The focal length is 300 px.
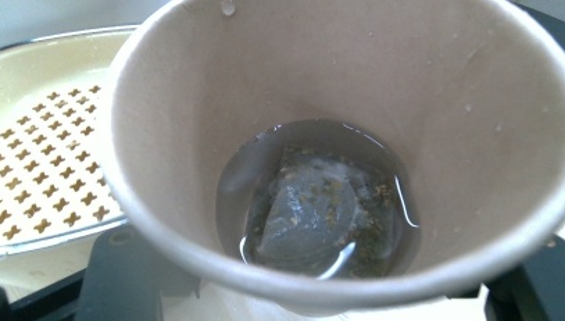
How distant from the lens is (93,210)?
140mm

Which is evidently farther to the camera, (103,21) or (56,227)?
(103,21)

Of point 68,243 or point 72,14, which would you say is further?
point 72,14

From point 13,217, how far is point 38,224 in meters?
0.014

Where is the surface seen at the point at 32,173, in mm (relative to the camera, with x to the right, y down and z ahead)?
(-128, 6, 152)

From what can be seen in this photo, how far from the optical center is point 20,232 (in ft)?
0.438

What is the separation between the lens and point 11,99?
178 mm

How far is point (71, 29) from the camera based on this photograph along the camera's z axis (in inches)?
7.67

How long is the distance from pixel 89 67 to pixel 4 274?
138mm

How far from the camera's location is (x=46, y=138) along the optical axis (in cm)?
16.6

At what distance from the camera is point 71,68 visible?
193mm

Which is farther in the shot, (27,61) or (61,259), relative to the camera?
(27,61)

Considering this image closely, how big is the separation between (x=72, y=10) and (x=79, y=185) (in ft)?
0.394

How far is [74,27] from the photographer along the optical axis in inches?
7.66

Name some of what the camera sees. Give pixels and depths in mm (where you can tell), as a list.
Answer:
- soaked tea bag (313, 214)
- cup (333, 81)
- perforated insert (40, 152): 161 mm

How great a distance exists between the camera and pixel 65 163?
15.6 centimetres

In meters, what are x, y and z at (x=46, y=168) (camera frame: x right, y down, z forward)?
(-0.122, 0.004, 0.154)

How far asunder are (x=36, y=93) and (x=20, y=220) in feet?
0.299
